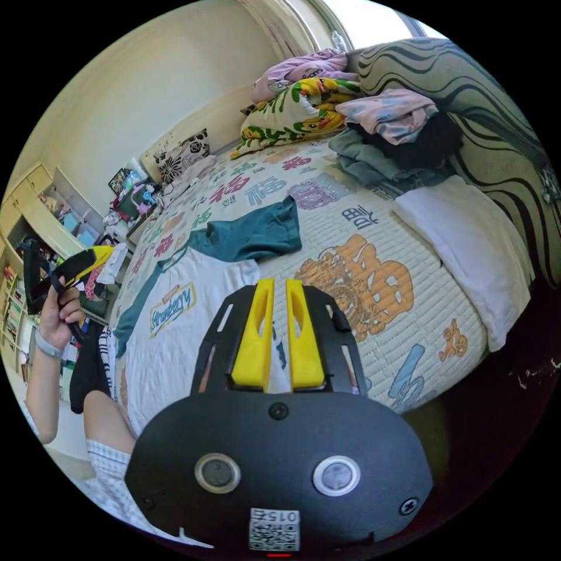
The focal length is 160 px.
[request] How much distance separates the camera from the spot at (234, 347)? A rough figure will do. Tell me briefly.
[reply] About 7 cm.
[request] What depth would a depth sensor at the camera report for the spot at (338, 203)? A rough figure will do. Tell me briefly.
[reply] Somewhere near 37 cm.
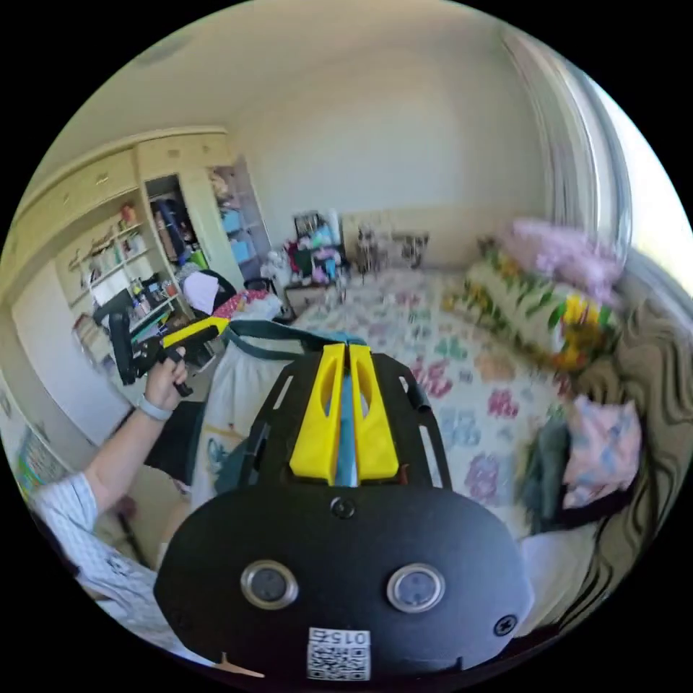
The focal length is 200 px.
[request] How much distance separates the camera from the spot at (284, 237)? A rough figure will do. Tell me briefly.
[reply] About 237 cm.
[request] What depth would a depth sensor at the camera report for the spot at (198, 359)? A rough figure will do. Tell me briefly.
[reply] Somewhere near 213 cm.
